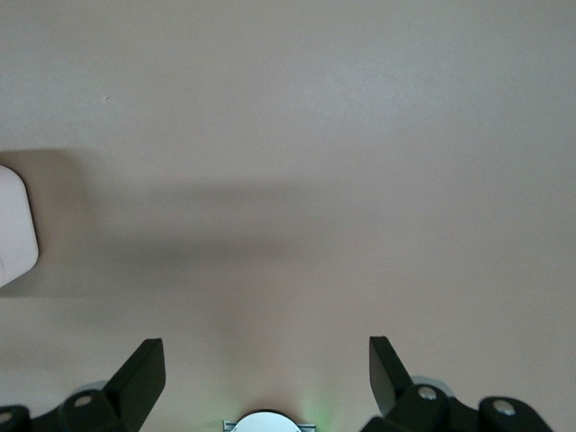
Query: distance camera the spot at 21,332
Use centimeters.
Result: approx. 67.5 cm
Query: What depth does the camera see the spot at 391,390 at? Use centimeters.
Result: approx. 11.5 cm
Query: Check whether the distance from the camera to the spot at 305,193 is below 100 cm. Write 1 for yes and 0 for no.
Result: 1
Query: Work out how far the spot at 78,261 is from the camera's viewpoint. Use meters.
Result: approx. 0.631 m
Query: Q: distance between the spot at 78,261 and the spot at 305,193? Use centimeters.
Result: approx. 43.2 cm
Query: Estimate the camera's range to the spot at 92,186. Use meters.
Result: approx. 0.596 m
